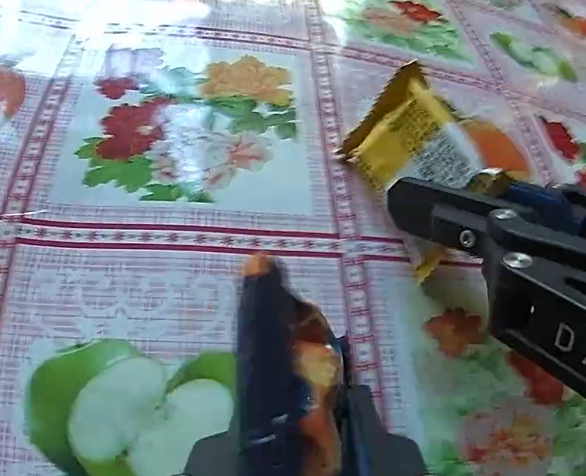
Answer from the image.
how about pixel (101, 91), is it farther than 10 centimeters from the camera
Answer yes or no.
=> Yes.
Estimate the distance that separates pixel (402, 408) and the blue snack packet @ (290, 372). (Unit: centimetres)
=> About 7.0 centimeters.
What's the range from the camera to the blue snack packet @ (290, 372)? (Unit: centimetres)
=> About 8.2 centimeters.
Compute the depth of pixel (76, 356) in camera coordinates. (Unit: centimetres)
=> About 12.2 centimeters.
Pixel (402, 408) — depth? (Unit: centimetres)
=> About 13.5 centimeters.
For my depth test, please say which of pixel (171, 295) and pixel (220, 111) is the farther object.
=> Pixel (220, 111).
